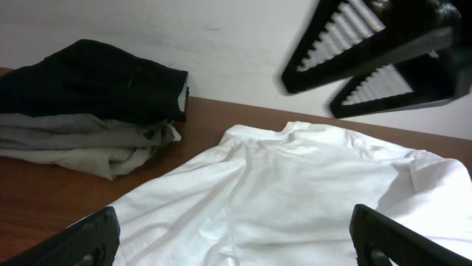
Operator: Quick one: depth of the white cloth @ column 251, row 207 in inches? Format: JSON
Robot: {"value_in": 12.9}
Operator: Along the approach direction, how far is the dark cloth @ column 92, row 80 past the fingertips in inches? Format: JSON
Robot: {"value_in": 12.6}
Operator: You're trying to reach the white cloth @ column 251, row 207. Move left or right? Format: JSON
Robot: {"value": "right"}
Operator: Relative to my gripper, is the dark cloth @ column 92, row 80 on the left or the right? Format: JSON
Robot: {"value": "left"}
